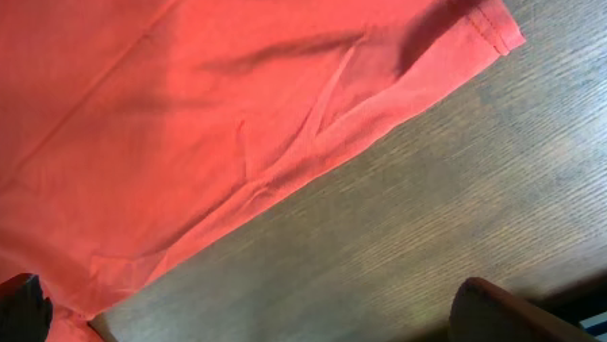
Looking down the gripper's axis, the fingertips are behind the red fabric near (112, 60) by 23 centimeters.
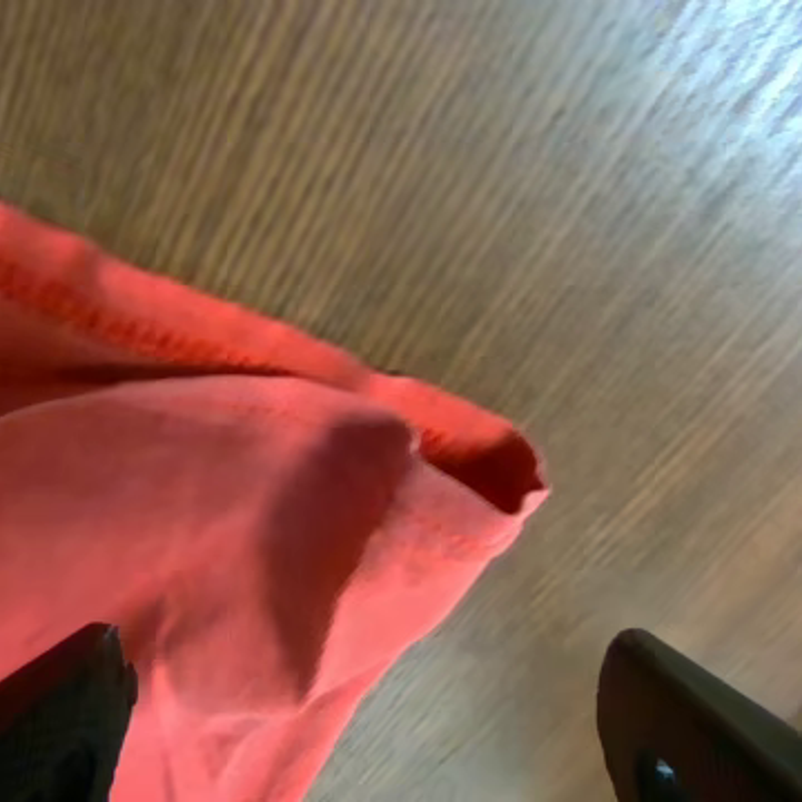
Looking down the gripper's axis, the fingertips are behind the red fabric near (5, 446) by 4 centimeters.
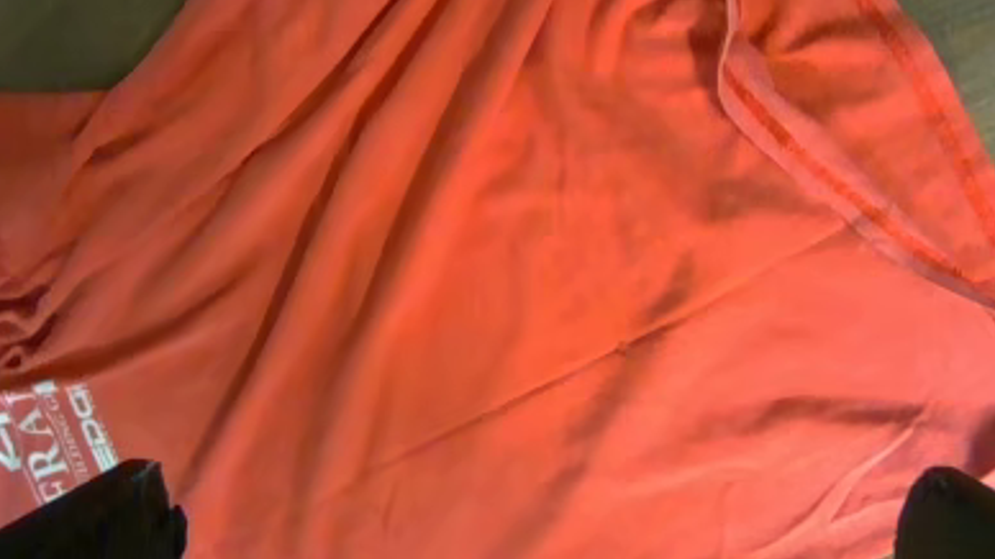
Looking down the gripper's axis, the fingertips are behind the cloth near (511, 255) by 30 centimeters.
